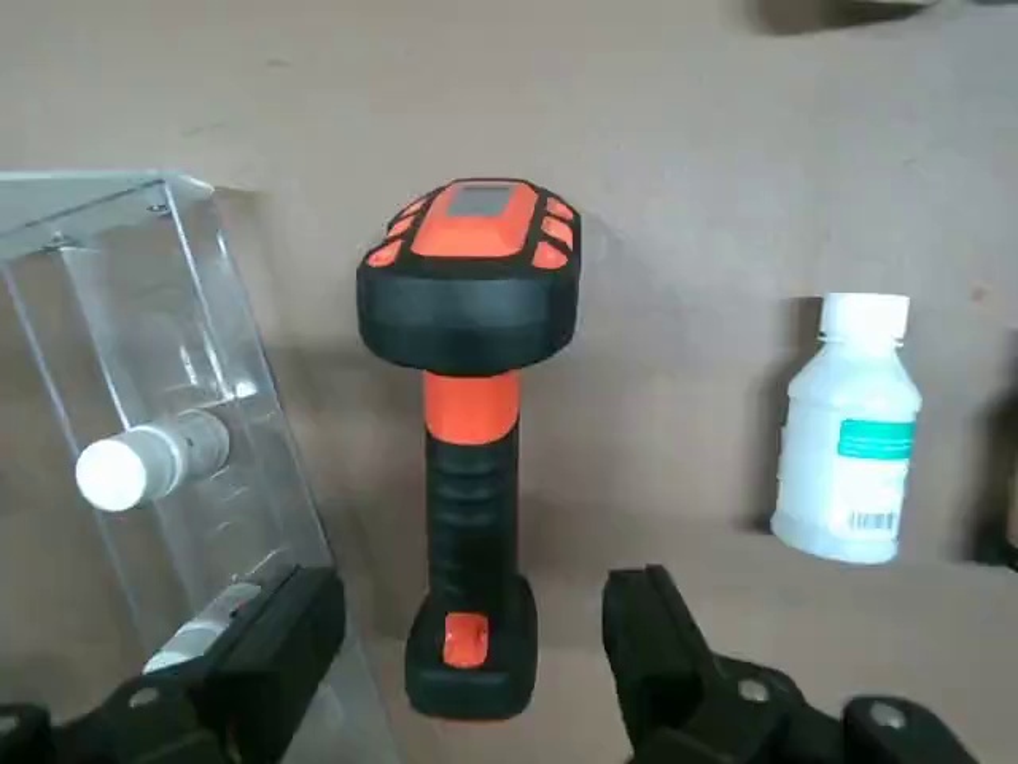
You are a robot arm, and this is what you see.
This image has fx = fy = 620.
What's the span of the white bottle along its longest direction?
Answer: ~9.8 cm
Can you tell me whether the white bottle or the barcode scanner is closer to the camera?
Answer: The barcode scanner
